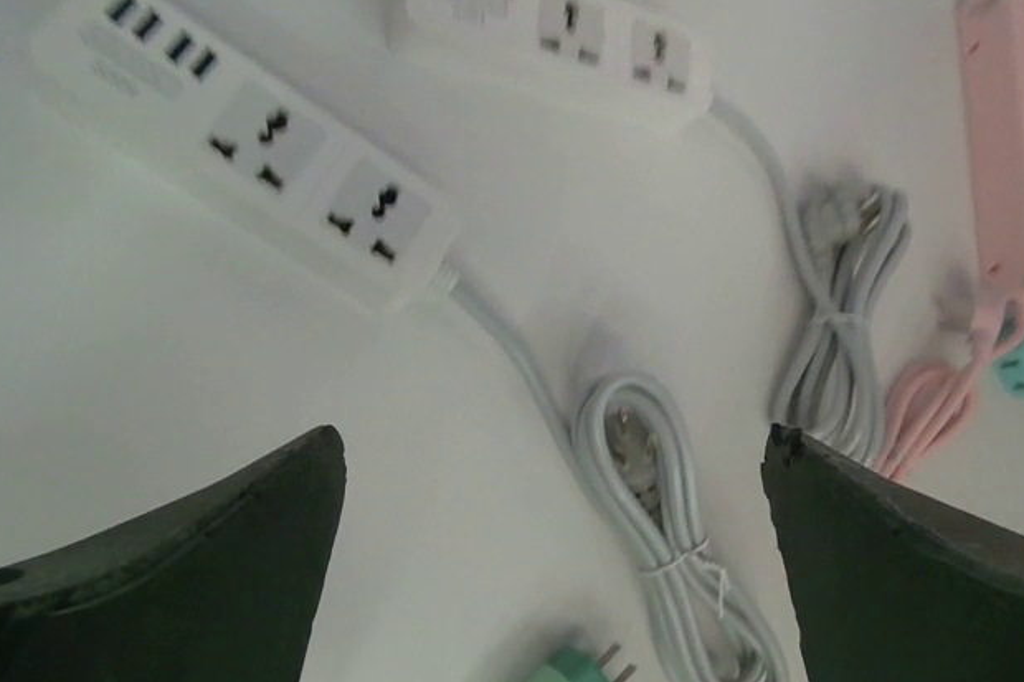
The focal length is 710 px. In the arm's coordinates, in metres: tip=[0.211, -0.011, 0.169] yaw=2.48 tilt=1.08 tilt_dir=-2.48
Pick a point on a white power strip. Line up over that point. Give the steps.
White power strip: at (164, 89)
Where the gripper would land: (391, 451)
Gap right in the picture ≈ -0.092 m
Gap up in the picture ≈ 0.133 m
Picture right, in the arm's axes = (cos(yaw), sin(yaw)) = (cos(2.48), sin(2.48)) = (-0.789, 0.614)
Picture up, in the arm's axes = (-sin(yaw), cos(yaw)) = (-0.614, -0.789)
Move = gap right × picture right + gap up × picture up = -0.092 × (-0.789, 0.614) + 0.133 × (-0.614, -0.789) = (-0.009, -0.161) m
Target = tip + move = (0.211, -0.011) + (-0.009, -0.161) = (0.202, -0.172) m
Distance to move = √((-0.009)² + (-0.161)²) = 0.161 m
Lined up already (within 0.02 m)? 0.161 ≥ 0.02, so no
